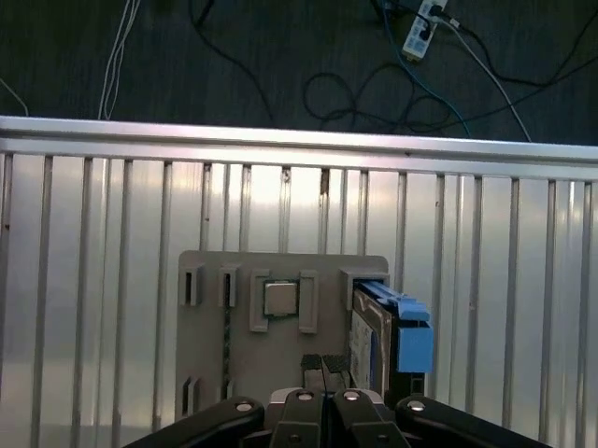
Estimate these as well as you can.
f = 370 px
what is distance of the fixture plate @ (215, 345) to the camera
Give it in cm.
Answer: 36.3 centimetres
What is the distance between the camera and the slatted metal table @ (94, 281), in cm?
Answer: 36.9 centimetres
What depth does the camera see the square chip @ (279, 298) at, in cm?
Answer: 35.7 centimetres
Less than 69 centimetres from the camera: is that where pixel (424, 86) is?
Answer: no
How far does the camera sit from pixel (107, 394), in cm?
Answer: 36.7 centimetres
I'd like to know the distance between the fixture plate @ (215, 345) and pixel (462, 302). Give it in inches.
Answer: 10.1 inches
